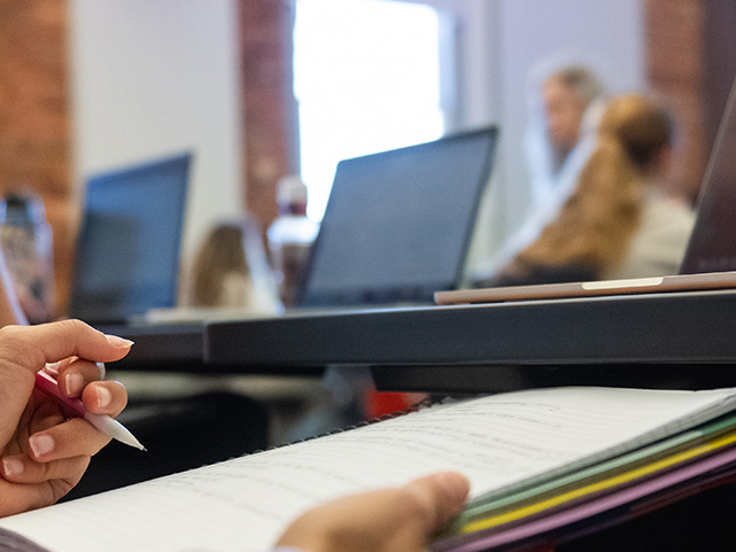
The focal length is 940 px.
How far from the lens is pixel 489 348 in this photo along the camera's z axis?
51cm

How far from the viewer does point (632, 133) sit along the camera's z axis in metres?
2.28

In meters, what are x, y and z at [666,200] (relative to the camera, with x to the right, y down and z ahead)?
(0.79, -0.20, 2.43)

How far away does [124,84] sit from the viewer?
4024mm

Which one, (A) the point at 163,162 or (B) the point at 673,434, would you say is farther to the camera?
(A) the point at 163,162

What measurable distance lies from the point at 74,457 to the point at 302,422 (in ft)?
4.96

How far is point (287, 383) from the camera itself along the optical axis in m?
2.08

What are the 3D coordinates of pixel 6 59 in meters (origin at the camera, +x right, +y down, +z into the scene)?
(-1.37, -0.83, 3.76)

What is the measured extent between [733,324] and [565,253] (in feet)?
6.07

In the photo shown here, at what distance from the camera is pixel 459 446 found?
1.36 feet

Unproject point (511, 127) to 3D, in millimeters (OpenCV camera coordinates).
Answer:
(768, -792, 5000)

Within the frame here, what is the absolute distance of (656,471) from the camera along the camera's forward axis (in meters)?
0.38

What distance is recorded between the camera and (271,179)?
4347mm

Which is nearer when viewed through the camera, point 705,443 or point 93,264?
point 705,443

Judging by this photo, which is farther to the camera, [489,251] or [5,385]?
[489,251]

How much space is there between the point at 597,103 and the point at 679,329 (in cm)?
250

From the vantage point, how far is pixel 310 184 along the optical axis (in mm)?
4519

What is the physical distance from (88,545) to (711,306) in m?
0.28

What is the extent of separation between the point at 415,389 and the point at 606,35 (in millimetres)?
4789

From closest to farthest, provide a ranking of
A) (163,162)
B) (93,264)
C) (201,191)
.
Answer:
1. (163,162)
2. (93,264)
3. (201,191)

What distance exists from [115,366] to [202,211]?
3.22m

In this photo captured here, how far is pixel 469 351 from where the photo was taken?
1.69ft

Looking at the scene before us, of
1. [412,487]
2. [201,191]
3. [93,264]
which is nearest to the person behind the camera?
[412,487]
